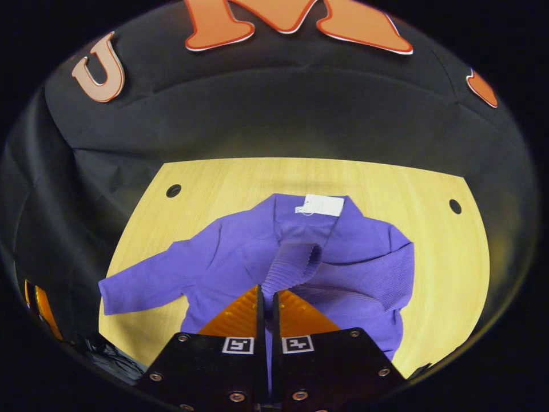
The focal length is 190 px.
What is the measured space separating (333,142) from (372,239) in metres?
0.28

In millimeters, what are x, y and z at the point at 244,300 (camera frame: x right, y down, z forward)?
(-20, 73, 110)

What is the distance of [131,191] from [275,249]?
2.460 ft

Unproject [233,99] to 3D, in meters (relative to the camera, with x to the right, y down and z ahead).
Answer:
(-0.080, -0.250, 0.314)

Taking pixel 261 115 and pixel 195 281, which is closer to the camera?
pixel 195 281

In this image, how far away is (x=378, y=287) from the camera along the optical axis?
10.27 inches

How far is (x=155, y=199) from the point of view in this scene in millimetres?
496

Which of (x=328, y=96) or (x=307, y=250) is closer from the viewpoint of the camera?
(x=307, y=250)

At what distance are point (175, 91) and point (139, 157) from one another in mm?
396

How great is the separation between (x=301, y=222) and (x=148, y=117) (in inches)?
19.28

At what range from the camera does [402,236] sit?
1.065ft

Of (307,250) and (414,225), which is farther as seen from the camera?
(414,225)

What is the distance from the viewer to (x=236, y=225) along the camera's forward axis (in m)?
0.40

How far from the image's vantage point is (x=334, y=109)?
31.4cm

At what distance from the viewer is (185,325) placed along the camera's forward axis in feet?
0.84

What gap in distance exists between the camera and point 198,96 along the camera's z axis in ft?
0.99

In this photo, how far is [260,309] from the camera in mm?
98

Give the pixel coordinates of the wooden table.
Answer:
[444,258]
